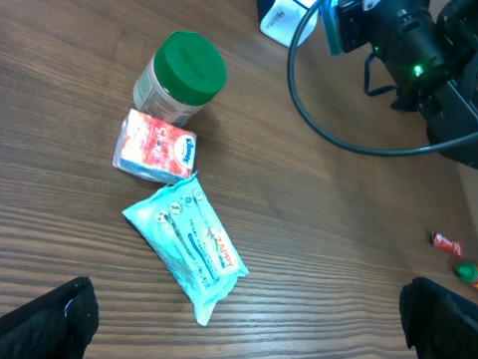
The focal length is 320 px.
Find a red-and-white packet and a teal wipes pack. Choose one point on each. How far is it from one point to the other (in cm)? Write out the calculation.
Red-and-white packet: at (154, 155), depth ≈ 30.2 cm
Teal wipes pack: at (174, 218), depth ≈ 29.2 cm
Offset across the image ≈ 6.2 cm
Depth offset = 30.2 - 29.2 = 1.0 cm
Distance = sqrt(offset across the image^2 + depth offset^2) = sqrt(6.2^2 + 1.0^2) = 6.3 cm
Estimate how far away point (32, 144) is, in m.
0.266
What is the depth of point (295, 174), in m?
0.464
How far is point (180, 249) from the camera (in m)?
0.288
